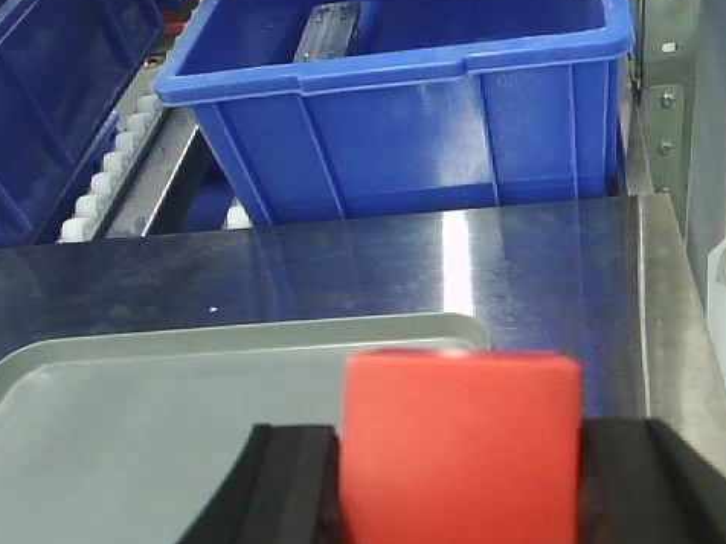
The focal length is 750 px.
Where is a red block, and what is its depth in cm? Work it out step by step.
Position in the image: (461, 439)
Edge pixels: (341, 473), (577, 479)
Apparent span = √((577 - 341)² + (479 - 473)²) = 236 px
Actual span ≈ 3.3 cm
Distance from the camera = focal length × actual span / apparent span = 750 × 3.3 / 236 = 10.5 cm
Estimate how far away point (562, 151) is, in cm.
57.2
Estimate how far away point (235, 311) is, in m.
0.547
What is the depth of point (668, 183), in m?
0.720
